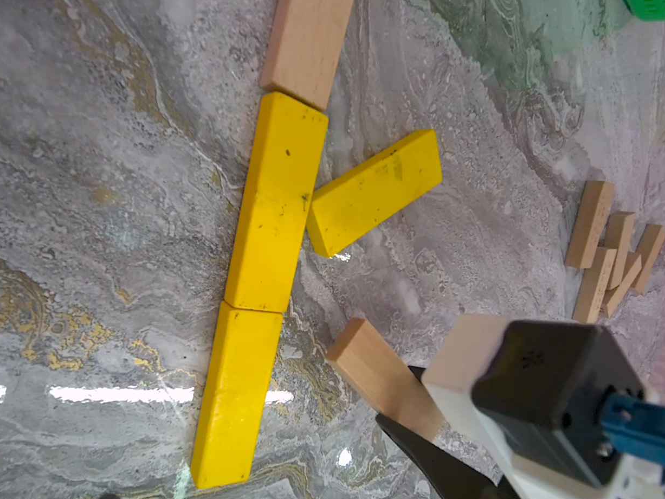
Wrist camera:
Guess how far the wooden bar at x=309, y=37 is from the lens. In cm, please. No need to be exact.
~16 centimetres

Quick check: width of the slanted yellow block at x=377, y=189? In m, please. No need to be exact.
~0.03 metres

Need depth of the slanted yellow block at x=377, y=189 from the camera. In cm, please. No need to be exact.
~20 centimetres

